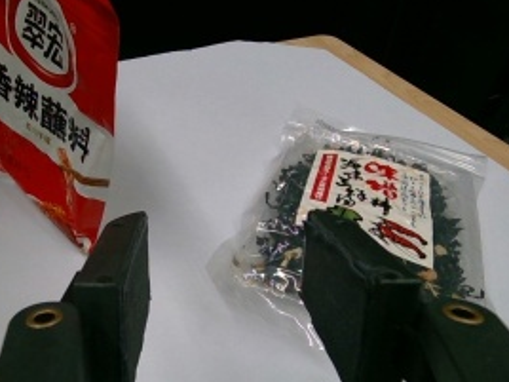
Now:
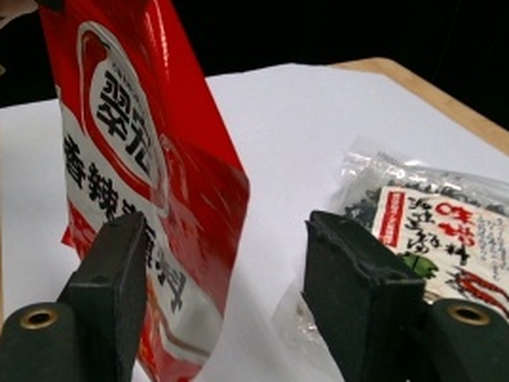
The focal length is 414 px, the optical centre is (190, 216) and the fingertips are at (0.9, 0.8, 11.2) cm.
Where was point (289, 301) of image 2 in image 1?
[225, 253]
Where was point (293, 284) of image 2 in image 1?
[231, 239]
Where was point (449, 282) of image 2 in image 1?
[371, 230]
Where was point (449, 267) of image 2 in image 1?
[372, 217]
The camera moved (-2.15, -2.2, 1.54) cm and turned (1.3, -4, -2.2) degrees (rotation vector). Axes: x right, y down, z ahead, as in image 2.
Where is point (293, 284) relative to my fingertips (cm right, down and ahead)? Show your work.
Match in image 1: (231, 239)
Lens distortion: small
Without the rotation = (231, 239) rotated by (-1.3, 4, 2.2) degrees = (259, 251)
Shift in x = 259 - 293 = -34 px
Pixels from centre = 259 - 190 = 69 px
Depth = (focal length * move right - pixels from centre * move ahead) / shift = (414 * (-2.15) - 69 * 1.54) / (-34) = (-890.1 - 106.26) / (-34) = -996.36 / (-34) = 29.3 cm
Right of the camera = (x - centre x) * depth / focal length = (293 - 190) * 29.3 / 414 = 7.3 cm
Down from the camera = (y - centre y) * depth / focal length = (284 - 216) * 29.3 / 414 = 4.8 cm
Offset = (right, down, depth) - fingertips = (7.3, 4.8, 29.3) - (0.9, 0.8, 11.2) = (6.4, 4.0, 18.1) cm
Between the fingers? no
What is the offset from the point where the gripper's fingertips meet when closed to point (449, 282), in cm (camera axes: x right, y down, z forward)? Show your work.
Match in image 1: (371, 230)
Lens distortion: small
Without the rotation = (371, 230) rotated by (-1.3, 4, 2.2) degrees = (406, 248)
Shift in x = 406 - 449 = -43 px
Pixels from centre = 406 - 190 = 216 px
Depth = (focal length * move right - pixels from centre * move ahead) / shift = (414 * (-2.15) - 216 * 1.54) / (-43) = (-890.1 - 332.64) / (-43) = -1222.74 / (-43) = 28.4 cm
Right of the camera ~ 18.0 cm
Down from the camera ~ 4.6 cm
Offset = (right, down, depth) - fingertips = (18.0, 4.6, 28.4) - (0.9, 0.8, 11.2) = (17.1, 3.8, 17.2) cm
Between the fingers? no
